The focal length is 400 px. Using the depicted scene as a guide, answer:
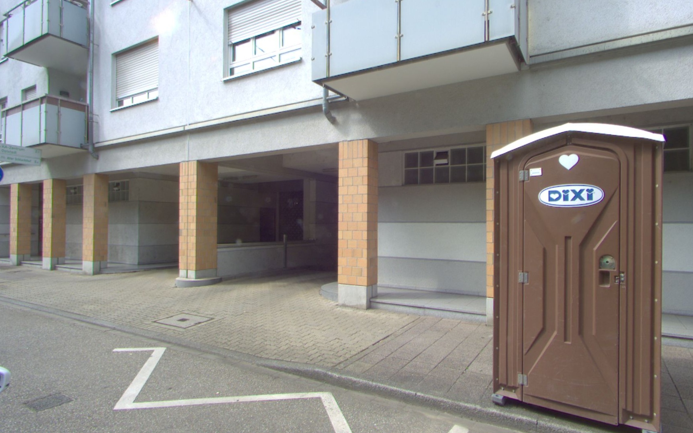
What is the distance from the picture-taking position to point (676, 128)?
5.55 metres

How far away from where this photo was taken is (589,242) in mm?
2859

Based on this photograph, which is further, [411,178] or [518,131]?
[411,178]

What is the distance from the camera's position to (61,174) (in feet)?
41.8

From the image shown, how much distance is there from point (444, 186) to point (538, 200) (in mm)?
4328

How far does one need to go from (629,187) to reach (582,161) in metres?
0.35

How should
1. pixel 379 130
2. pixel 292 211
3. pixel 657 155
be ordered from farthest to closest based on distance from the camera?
pixel 292 211 → pixel 379 130 → pixel 657 155

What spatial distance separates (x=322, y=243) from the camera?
13.3 m

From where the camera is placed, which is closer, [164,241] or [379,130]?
[379,130]

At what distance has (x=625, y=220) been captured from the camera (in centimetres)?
272

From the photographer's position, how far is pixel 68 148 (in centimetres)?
1165

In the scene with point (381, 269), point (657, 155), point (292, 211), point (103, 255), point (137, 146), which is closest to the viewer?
point (657, 155)

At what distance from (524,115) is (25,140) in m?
13.0

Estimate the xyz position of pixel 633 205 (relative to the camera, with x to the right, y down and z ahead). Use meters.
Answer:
(2.02, -0.08, 2.72)

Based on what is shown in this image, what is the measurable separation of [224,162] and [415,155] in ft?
15.9

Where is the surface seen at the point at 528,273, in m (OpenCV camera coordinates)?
(1.43, 0.43, 3.06)

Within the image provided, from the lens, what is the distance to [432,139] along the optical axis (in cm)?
744

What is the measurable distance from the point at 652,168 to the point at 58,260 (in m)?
15.5

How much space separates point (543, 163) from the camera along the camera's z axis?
119 inches

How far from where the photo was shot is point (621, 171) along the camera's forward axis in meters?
2.74

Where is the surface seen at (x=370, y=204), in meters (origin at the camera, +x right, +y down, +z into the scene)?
(0.42, -0.20, 6.81)

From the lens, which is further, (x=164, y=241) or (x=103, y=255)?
(x=164, y=241)

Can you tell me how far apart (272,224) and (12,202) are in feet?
33.5
